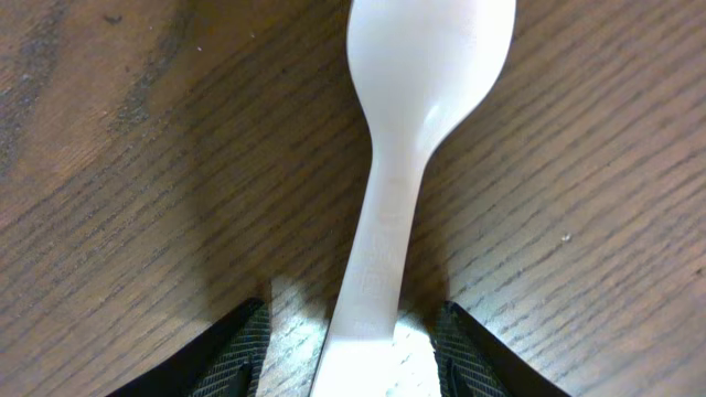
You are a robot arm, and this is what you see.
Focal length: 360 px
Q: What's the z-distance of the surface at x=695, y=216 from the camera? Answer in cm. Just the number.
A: 9.0
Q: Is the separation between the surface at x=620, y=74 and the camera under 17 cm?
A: yes
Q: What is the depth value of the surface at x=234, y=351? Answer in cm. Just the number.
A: 7.3
